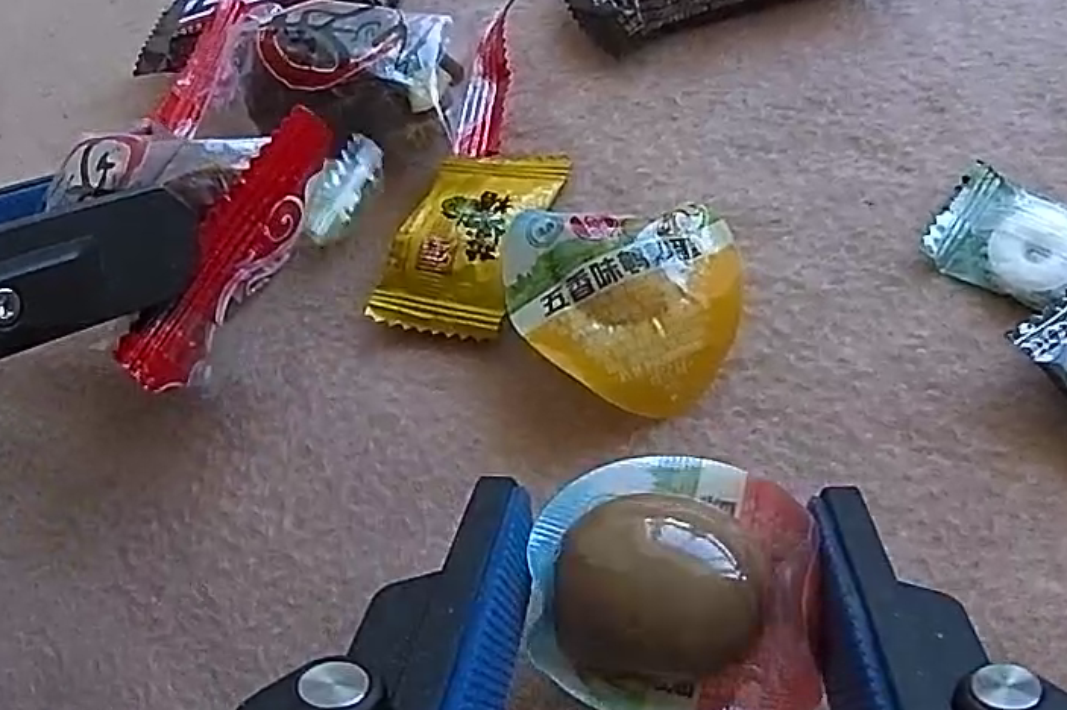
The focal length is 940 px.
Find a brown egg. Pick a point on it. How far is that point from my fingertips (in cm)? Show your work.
Where the fingertips would meet: at (662, 530), depth ≈ 12.9 cm
Brown egg: at (654, 584), depth ≈ 10.3 cm
Ahead = object depth − fingertip depth = 10.3 − 12.9 = -2.6 cm
Right of the fingertips ≈ -0.1 cm
Down from the fingertips ≈ -0.1 cm
Straight-line distance = √(ahead² + right² + down²) = √((-2.6)² + (-0.1)² + (-0.1)²) = 2.6 cm
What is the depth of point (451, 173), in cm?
19.2
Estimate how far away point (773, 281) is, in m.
0.169
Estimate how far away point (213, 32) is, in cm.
20.3
